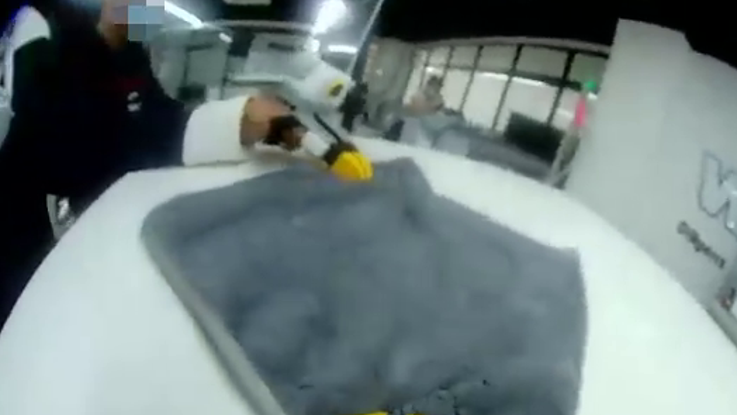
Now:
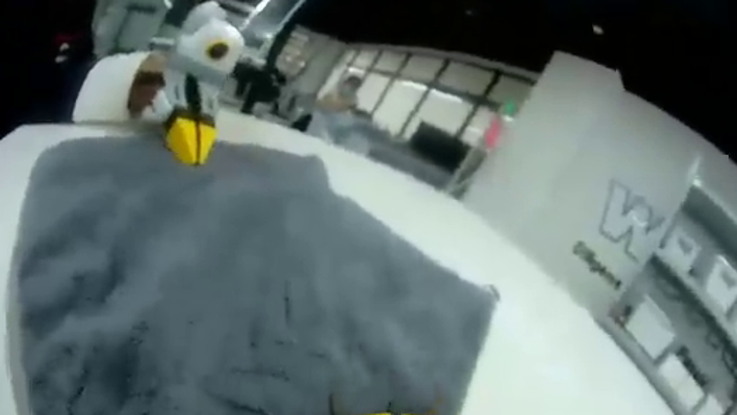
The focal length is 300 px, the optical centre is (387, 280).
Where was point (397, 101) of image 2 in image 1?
[482, 95]
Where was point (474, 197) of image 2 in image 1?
[575, 185]
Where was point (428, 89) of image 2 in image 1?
[509, 78]
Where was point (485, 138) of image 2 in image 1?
[576, 121]
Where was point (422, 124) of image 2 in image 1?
[512, 115]
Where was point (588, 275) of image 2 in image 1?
[694, 255]
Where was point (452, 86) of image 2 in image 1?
[531, 71]
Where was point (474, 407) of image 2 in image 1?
[590, 397]
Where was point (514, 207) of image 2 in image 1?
[615, 190]
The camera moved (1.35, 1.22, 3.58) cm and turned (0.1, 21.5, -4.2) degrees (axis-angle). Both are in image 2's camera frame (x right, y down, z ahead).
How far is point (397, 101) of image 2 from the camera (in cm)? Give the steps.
Match in image 1: (482, 95)
Lens distortion: too large to triangulate
Depth by eye ≈ 437.4 cm
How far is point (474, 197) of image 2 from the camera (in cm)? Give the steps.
Match in image 1: (575, 185)
Lens distortion: too large to triangulate
Depth by eye ≈ 265.7 cm
